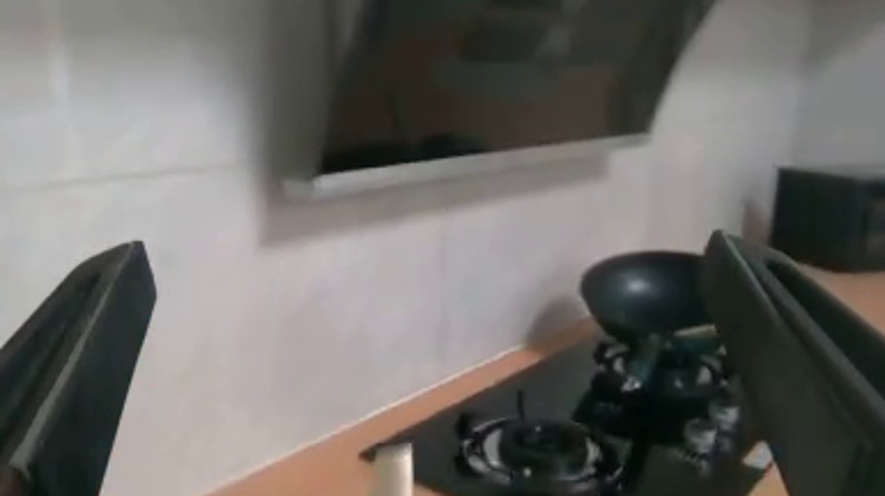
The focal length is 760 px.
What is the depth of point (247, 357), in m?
0.962
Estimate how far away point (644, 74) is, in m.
1.235
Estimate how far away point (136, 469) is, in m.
0.875
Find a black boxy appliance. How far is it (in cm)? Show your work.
Location: (865, 217)
Edge pixels: (883, 166), (883, 267)
Size in pixels = 267 - 166 = 101 px
Real size ≈ 24.4 cm
Distance from the camera = focal length · real size / size in pixels = 760 · 24.4 / 101 = 183.6 cm
